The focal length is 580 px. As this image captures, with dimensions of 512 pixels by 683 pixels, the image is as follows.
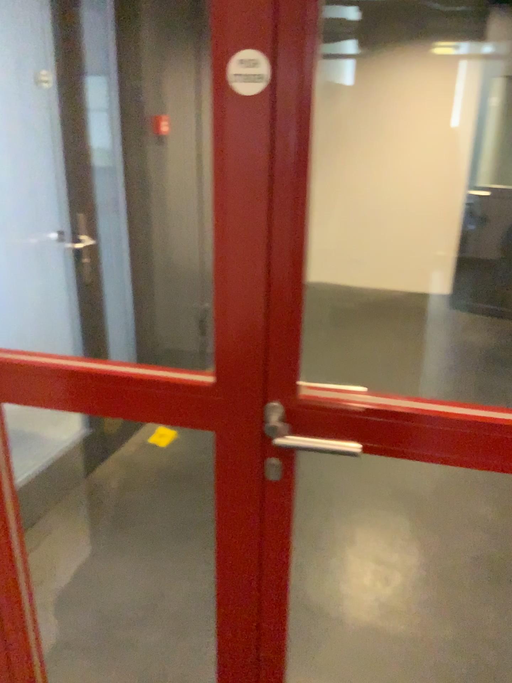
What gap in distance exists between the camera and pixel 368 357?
3924 mm

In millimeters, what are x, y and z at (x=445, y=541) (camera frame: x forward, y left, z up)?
(2258, -746, -813)

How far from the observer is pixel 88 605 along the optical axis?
1.92 metres

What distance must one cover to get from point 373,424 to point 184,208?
2.10 metres

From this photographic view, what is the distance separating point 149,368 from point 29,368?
0.76ft

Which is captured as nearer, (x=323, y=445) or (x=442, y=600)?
(x=323, y=445)

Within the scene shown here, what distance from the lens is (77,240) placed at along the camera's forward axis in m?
2.26

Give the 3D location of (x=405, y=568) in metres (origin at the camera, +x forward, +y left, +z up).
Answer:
(2.12, -0.55, -0.86)

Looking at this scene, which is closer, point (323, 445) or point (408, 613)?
point (323, 445)

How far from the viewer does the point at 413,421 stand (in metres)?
0.97

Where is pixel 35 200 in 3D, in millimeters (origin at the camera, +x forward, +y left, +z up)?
(1681, 643, 391)

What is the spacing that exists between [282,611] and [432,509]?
4.79 feet

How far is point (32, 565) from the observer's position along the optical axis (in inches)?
79.8

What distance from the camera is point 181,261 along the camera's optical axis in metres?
2.93

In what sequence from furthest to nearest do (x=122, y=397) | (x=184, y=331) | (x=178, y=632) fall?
(x=184, y=331) > (x=178, y=632) > (x=122, y=397)

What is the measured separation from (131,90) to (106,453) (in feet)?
5.59

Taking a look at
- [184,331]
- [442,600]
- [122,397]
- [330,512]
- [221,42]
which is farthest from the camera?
[184,331]

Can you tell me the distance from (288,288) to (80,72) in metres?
1.76

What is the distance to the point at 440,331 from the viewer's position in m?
4.40

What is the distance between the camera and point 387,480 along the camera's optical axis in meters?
2.62

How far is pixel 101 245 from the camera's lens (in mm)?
2562

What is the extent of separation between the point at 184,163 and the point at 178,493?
5.12 feet

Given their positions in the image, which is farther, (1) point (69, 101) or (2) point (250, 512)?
(1) point (69, 101)
